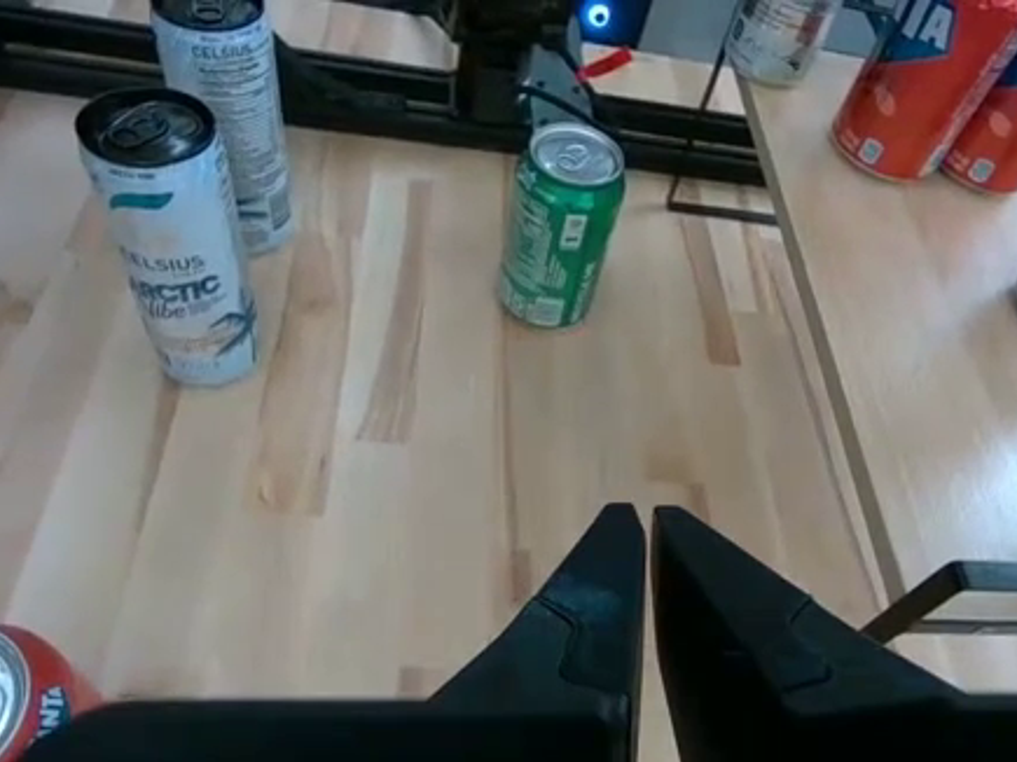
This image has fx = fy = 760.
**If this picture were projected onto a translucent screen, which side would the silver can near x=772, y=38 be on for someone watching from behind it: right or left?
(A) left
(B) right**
A

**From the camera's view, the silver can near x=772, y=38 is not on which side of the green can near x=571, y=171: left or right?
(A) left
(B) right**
A

